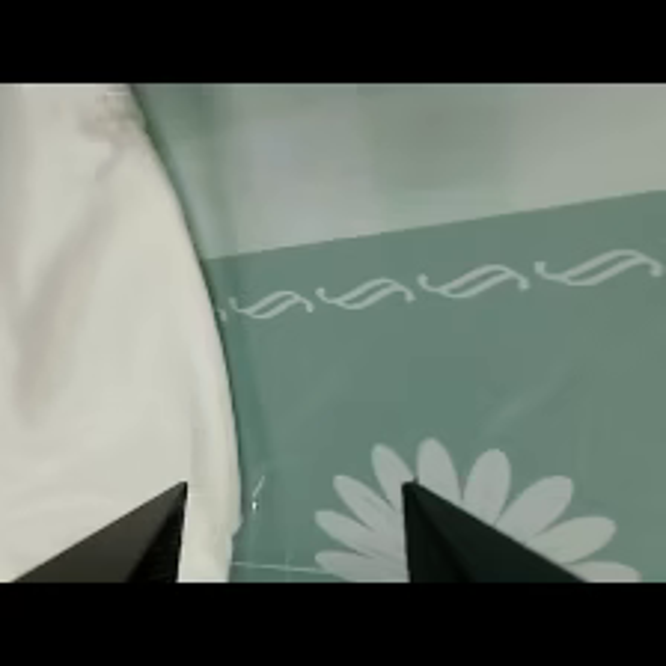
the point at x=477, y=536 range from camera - 15.5 centimeters
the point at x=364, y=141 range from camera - 20.5 centimeters
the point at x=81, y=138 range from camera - 24.4 centimeters
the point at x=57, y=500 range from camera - 34.1 centimeters
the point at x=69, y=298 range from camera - 28.1 centimeters
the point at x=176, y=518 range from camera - 17.8 centimeters
